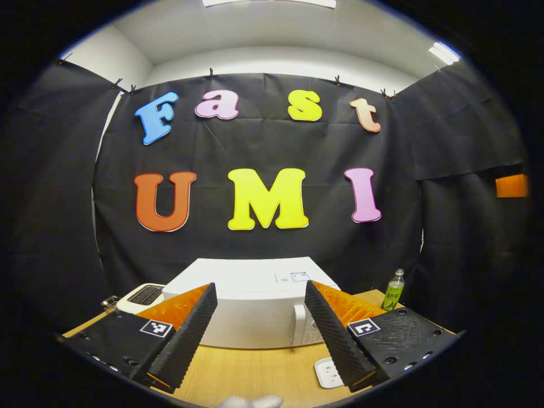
depth diff the spot at pixel (168, 256) - the white microwave at (249, 317) = 34cm
the spot at pixel (202, 268) z-depth = 45cm
nearer to lens (the spot at pixel (251, 131) / the white toaster-like appliance at (145, 294)) = the white toaster-like appliance at (145, 294)
the spot at pixel (365, 198) depth value = 78cm
the spot at pixel (352, 122) range from camera = 82cm
